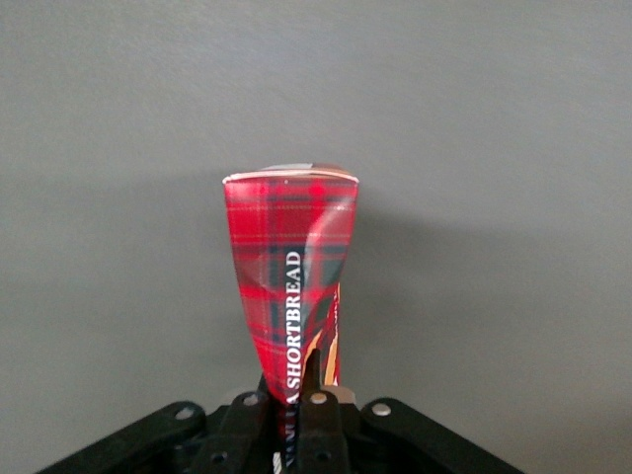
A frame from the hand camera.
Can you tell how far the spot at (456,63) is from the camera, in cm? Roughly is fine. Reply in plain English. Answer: From where the picture was taken, the spot at (456,63) is about 24 cm away.
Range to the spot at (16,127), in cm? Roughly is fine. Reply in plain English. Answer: In camera coordinates, the spot at (16,127) has a depth of 24 cm.
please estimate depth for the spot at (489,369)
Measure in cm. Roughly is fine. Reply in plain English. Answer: In camera coordinates, the spot at (489,369) has a depth of 31 cm.
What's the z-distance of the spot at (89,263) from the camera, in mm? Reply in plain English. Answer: The estimated depth of the spot at (89,263) from the camera is 270 mm.
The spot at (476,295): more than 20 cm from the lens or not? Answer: Yes.
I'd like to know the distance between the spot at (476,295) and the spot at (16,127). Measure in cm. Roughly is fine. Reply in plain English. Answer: Measured in 3D, the distance from the spot at (476,295) to the spot at (16,127) is 34 cm.
